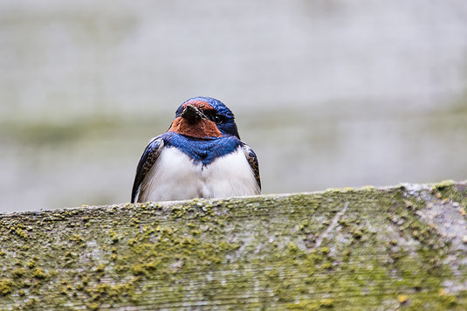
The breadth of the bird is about 44 mm.
